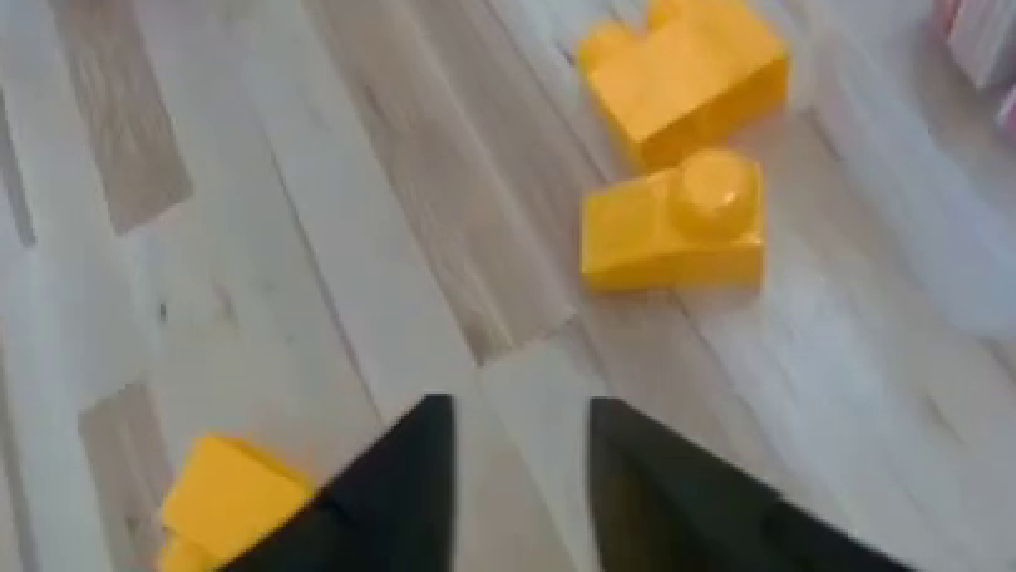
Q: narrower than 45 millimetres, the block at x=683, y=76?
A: no
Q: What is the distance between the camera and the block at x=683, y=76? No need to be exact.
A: around 298 millimetres
